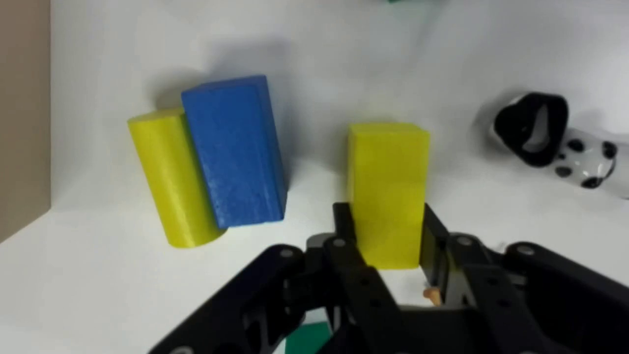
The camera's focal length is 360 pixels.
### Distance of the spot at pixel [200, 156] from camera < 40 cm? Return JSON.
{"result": true}

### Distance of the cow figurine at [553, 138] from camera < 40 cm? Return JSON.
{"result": true}

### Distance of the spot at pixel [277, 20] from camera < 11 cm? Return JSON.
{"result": false}

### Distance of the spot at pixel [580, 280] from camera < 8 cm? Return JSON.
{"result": false}

